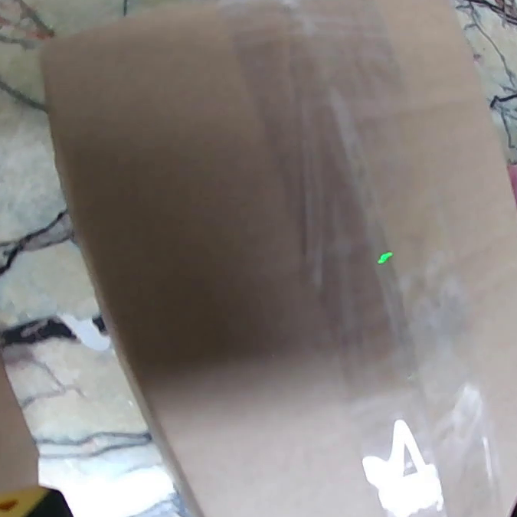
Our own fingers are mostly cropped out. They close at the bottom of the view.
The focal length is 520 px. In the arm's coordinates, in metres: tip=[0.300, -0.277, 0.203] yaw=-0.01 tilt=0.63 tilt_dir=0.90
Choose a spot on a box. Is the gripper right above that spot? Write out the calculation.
Box: at (282, 168)
Going straight down, the gripper lands at: (215, 458)
Gap right in the picture ≈ 0.016 m
Gap up in the picture ≈ 0.071 m
Picture right, in the arm's axes = (cos(yaw), sin(yaw)) = (cos(-0.01), sin(-0.01)) = (1.000, -0.010)
Picture up, in the arm's axes = (-sin(yaw), cos(yaw)) = (0.010, 1.000)
Move = gap right * picture right + gap up * picture up = 0.016 * (1.000, -0.010) + 0.071 * (0.010, 1.000) = (0.017, 0.071) m
New position = tip + move = (0.300, -0.277) + (0.017, 0.071) = (0.317, -0.206) m
Distance to move = sqrt(0.017^2 + 0.071^2) = 0.073 m
Lined up (within 0.02 m)? 0.073 >= 0.02, so no
